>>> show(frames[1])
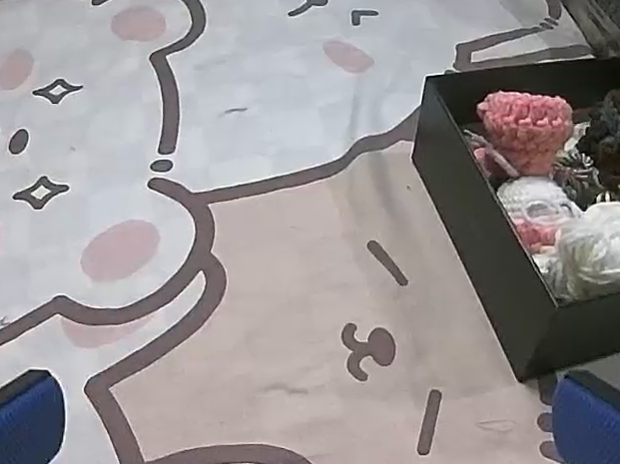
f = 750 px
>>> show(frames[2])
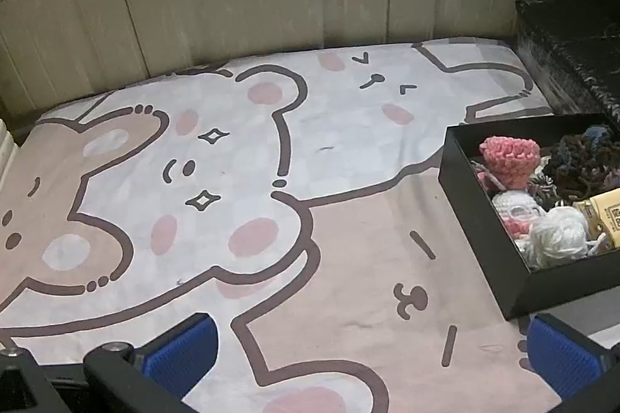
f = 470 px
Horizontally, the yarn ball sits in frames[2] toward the right.
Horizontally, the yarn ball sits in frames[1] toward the right.
